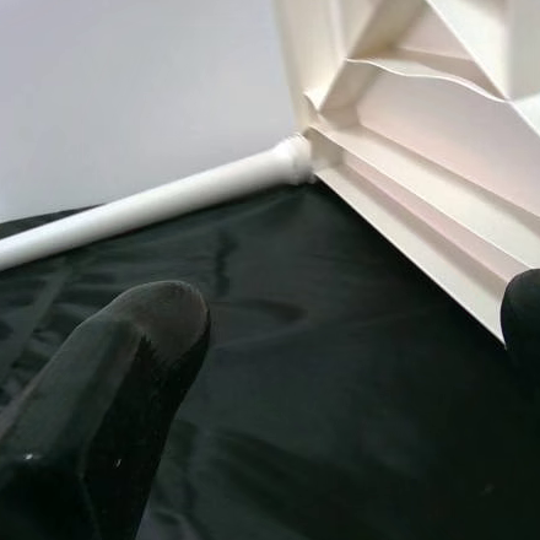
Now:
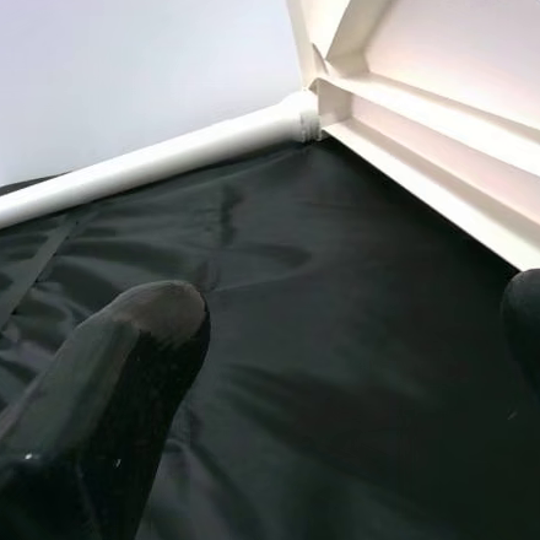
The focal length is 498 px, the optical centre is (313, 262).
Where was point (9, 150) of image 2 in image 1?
[8, 188]
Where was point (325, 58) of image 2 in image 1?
[318, 111]
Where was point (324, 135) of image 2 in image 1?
[317, 180]
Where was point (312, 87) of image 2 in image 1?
[305, 134]
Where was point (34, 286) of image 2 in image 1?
[34, 336]
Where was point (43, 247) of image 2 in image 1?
[42, 293]
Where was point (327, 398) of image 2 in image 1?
[317, 469]
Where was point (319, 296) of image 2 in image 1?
[311, 357]
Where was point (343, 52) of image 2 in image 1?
[335, 106]
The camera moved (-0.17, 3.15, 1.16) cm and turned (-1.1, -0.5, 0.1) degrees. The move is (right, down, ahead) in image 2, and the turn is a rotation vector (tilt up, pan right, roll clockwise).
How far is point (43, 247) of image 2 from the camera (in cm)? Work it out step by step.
Match in image 1: (42, 293)
Lens distortion: small
With the camera's turn undone = (42, 293) rotated by (1.1, 0.5, -0.1) degrees = (48, 284)
Parallax in y = 284 - 247 = 37 px
Pixels from centre = 284 - 262 = 22 px
Depth = (focal length * move down - pixels from centre * move ahead) / parallax = (498 * 3.15 - 22 * 1.16) / 37 = (1568.7 - 25.52) / 37 = 1543.18 / 37 = 41.7 cm
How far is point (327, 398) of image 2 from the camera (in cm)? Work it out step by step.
Match in image 1: (317, 469)
Lens distortion: small
With the camera's turn undone = (317, 469) rotated by (1.1, 0.5, -0.1) degrees = (322, 458)
Parallax in y = 458 - 398 = 60 px
Pixels from centre = 458 - 262 = 196 px
Depth = (focal length * move down - pixels from centre * move ahead) / parallax = (498 * 3.15 - 196 * 1.16) / 60 = (1568.7 - 227.36) / 60 = 1341.34 / 60 = 22.4 cm
